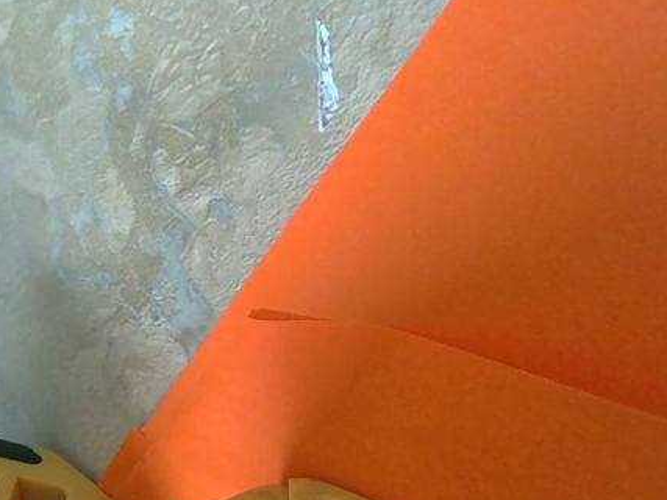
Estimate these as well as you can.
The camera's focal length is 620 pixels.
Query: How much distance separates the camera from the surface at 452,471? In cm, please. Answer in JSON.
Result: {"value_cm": 7.1}
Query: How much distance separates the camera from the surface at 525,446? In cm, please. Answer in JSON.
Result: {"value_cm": 6.5}
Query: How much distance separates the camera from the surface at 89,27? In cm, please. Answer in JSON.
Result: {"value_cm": 9.6}
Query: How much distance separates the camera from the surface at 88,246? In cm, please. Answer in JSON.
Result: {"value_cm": 10.8}
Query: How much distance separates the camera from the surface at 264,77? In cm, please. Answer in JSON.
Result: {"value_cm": 8.0}
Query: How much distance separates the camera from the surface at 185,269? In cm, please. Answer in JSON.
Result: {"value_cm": 9.5}
